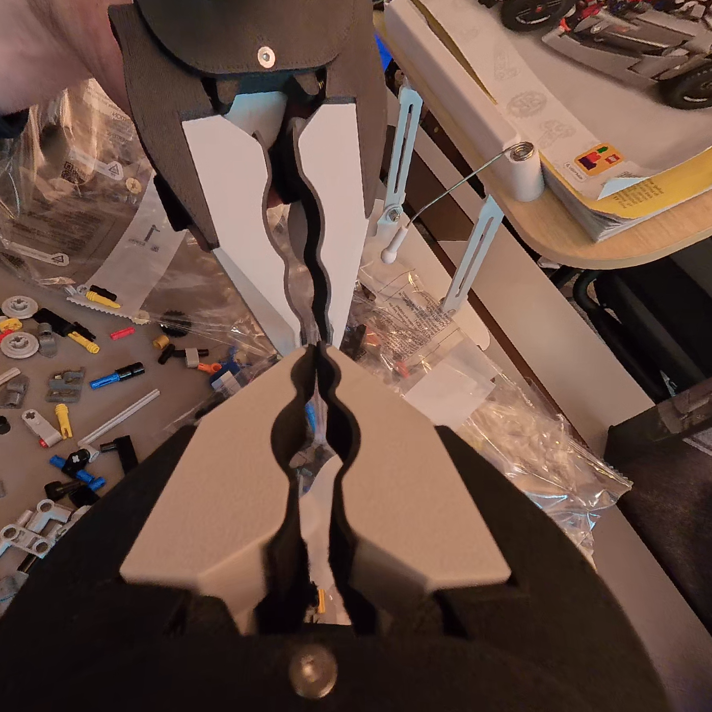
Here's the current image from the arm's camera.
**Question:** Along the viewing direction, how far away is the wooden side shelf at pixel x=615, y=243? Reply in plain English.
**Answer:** Along the camera's viewing axis, the wooden side shelf at pixel x=615, y=243 is 22.5 cm out.

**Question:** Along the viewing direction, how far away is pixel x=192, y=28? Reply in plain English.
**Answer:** Along the camera's viewing axis, pixel x=192, y=28 is 13.1 cm out.

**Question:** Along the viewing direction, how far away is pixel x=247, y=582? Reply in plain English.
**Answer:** Along the camera's viewing axis, pixel x=247, y=582 is 6.4 cm out.

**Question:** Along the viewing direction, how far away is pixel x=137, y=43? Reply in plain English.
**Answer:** Along the camera's viewing axis, pixel x=137, y=43 is 12.9 cm out.

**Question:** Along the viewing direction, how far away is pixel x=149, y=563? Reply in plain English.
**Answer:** Along the camera's viewing axis, pixel x=149, y=563 is 6.0 cm out.

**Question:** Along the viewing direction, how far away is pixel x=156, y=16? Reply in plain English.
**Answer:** Along the camera's viewing axis, pixel x=156, y=16 is 12.6 cm out.

